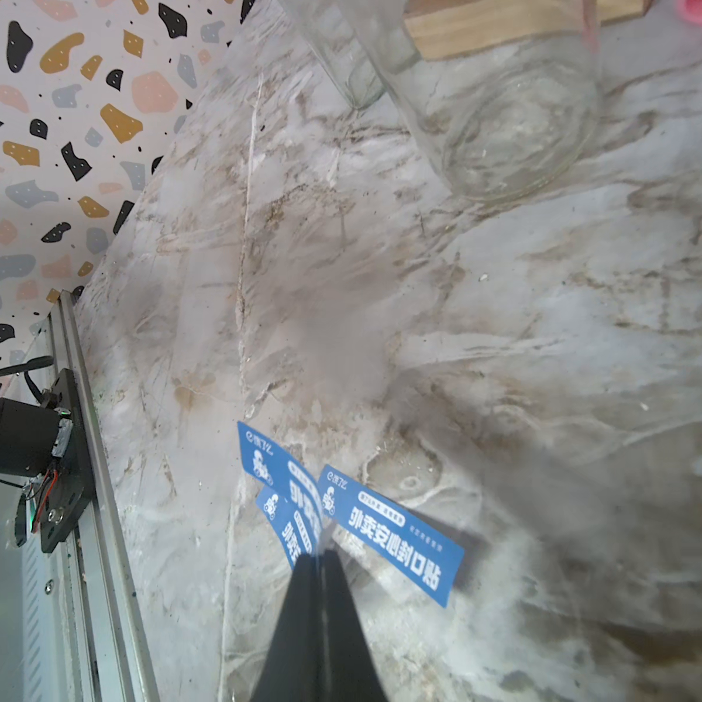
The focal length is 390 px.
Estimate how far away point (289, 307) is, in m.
0.257
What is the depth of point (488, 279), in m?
0.176
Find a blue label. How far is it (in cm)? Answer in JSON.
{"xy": [417, 549], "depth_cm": 14.9}
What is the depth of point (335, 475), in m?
0.191
